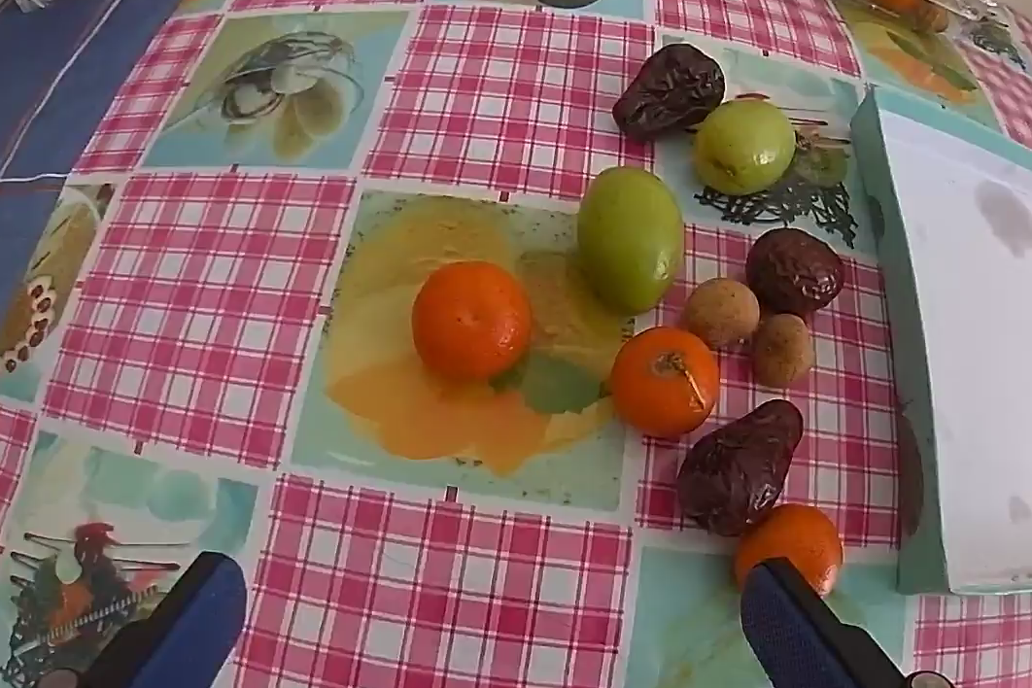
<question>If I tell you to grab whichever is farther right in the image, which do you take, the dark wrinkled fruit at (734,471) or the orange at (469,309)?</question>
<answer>the dark wrinkled fruit</answer>
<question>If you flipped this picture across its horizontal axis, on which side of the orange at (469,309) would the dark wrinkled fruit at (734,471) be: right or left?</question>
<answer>right</answer>
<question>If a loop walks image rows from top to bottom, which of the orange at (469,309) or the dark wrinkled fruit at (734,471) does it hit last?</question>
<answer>the dark wrinkled fruit</answer>
